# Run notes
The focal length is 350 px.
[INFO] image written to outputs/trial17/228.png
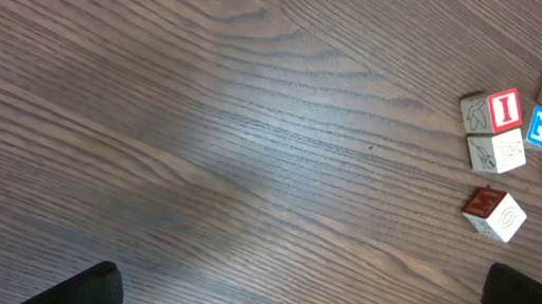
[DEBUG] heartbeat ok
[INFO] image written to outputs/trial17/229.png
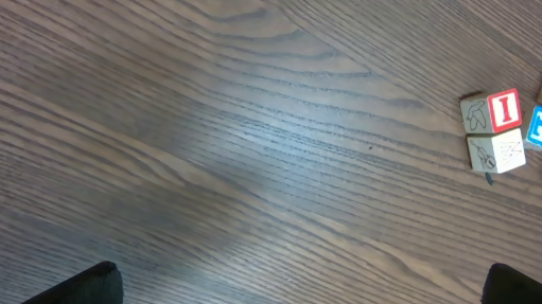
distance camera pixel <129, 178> approximately 23.6 centimeters
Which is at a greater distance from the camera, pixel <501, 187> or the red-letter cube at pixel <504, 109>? pixel <501, 187>
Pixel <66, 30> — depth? approximately 22.6 centimeters
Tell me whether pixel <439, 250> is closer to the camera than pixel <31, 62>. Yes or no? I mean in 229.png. no
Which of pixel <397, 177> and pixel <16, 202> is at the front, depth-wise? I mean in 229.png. pixel <16, 202>
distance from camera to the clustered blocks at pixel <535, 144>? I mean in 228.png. approximately 26.7 centimeters
